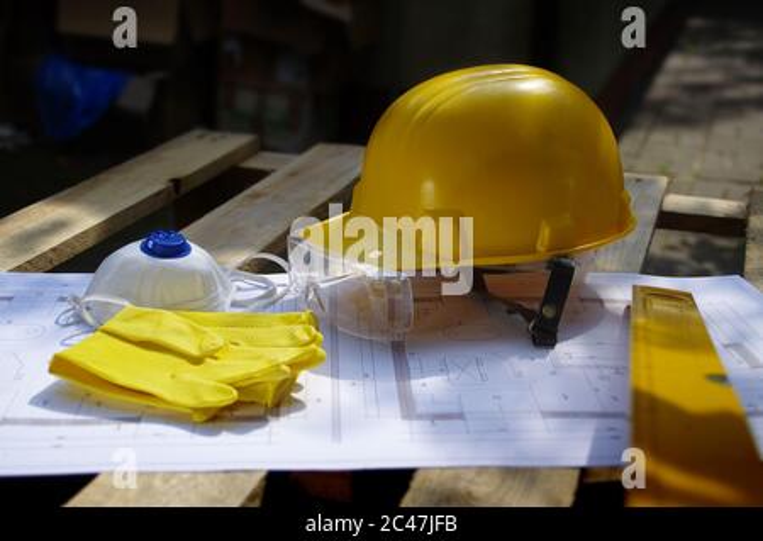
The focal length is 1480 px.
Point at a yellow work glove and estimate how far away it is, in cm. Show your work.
Position in the image: (192, 358)
Opposite edges: (50, 368), (324, 355)
Size in the image = √((324 - 50)² + (368 - 355)²) = 274 px
True size ≈ 20.4 cm
Distance from the camera = focal length · true size / size in the image = 1480 · 20.4 / 274 = 110.2 cm
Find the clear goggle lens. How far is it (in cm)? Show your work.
Position in the image: (351, 292)
Opposite edges: (289, 260), (412, 324)
Size in the image = √((412 - 289)² + (324 - 260)²) = 139 px
True size ≈ 11.5 cm
Distance from the camera = focal length · true size / size in the image = 1480 · 11.5 / 139 = 122.4 cm
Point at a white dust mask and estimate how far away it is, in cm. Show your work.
Position in the image: (172, 280)
Opposite edges: (73, 299), (287, 287)
Size in the image = √((287 - 73)² + (299 - 287)²) = 214 px
True size ≈ 17.2 cm
Distance from the camera = focal length · true size / size in the image = 1480 · 17.2 / 214 = 119.0 cm
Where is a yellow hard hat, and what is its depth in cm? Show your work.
Position in the image: (495, 163)
Opposite edges: (367, 150), (621, 177)
Size in the image = √((621 - 367)² + (177 - 150)²) = 255 px
True size ≈ 20.9 cm
Distance from the camera = focal length · true size / size in the image = 1480 · 20.9 / 255 = 121.3 cm
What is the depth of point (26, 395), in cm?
107.9
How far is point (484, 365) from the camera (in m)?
1.152
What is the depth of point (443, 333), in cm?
121.2
